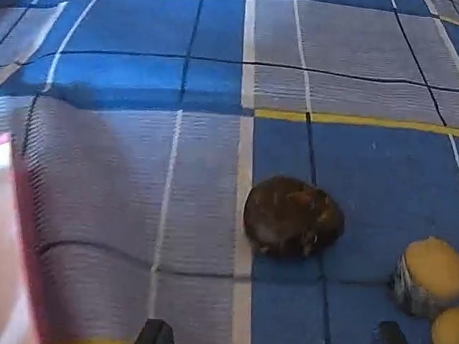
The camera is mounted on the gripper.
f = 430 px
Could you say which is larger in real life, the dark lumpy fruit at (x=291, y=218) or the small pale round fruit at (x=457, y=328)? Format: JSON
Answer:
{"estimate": "dark lumpy fruit"}
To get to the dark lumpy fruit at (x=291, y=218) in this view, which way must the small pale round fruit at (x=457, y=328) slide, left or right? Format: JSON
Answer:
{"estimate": "left"}
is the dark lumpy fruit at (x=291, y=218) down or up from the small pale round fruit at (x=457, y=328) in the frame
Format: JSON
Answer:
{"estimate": "up"}
